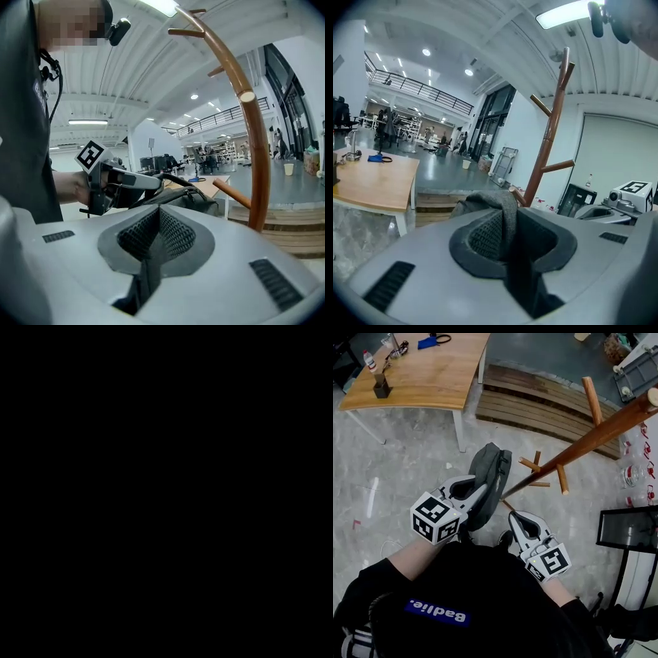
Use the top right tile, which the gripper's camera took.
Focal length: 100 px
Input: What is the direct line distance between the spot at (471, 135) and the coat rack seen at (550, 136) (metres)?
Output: Looks like 5.607 metres.
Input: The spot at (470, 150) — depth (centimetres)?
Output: Maybe 530.1 centimetres.
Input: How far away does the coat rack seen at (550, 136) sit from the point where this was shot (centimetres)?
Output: Depth: 24.4 centimetres.
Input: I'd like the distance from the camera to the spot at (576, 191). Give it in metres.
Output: 0.965 metres or so.
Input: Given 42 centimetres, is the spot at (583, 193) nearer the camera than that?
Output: nope
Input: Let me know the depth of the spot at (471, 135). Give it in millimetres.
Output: I'd estimate 5416 millimetres.
